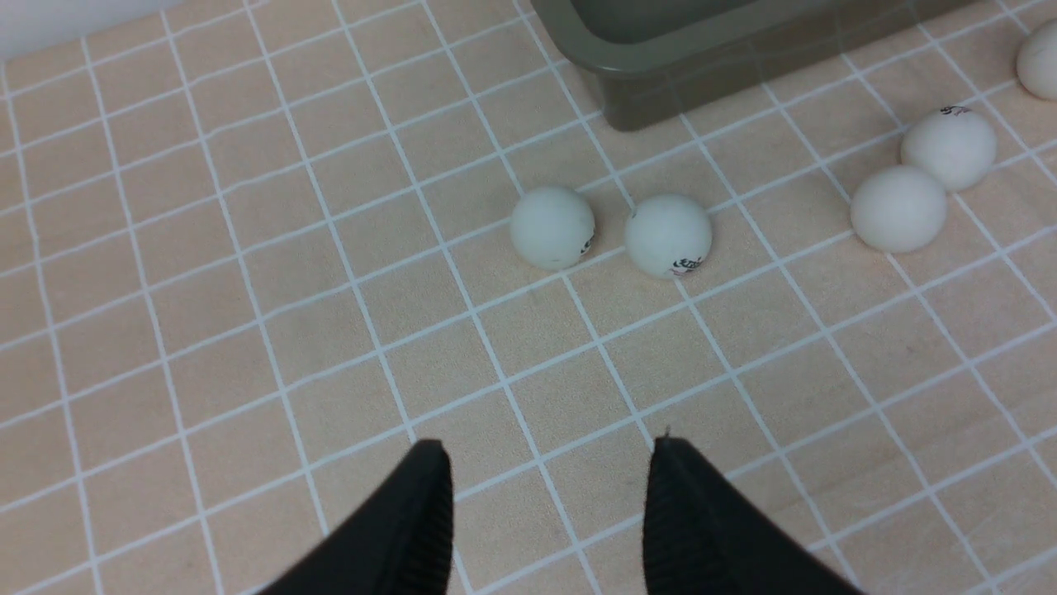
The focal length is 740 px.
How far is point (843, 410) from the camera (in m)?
0.330
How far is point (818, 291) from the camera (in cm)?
35.3
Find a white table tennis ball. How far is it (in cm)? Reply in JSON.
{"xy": [670, 226], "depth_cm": 32.9}
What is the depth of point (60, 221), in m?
0.392
